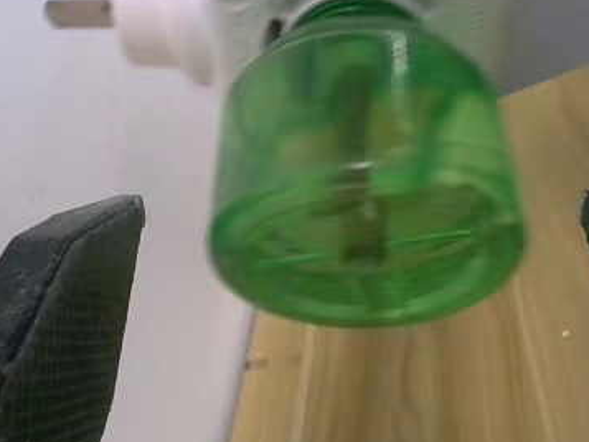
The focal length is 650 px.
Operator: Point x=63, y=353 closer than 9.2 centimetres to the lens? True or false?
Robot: True
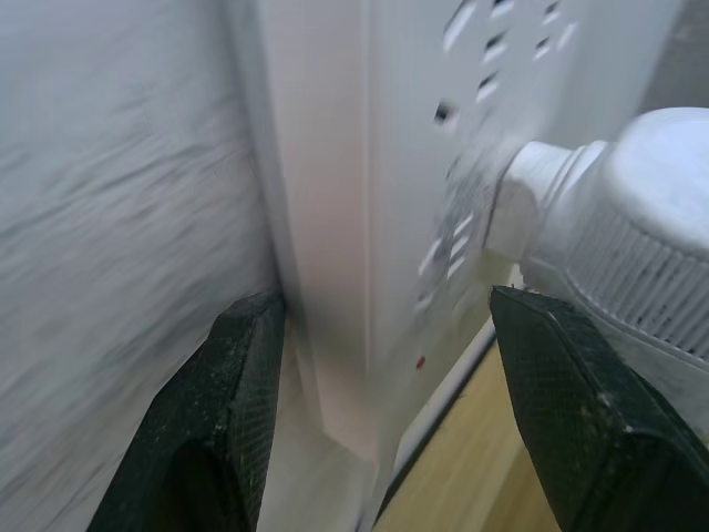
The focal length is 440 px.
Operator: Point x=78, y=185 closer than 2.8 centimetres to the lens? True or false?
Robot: False
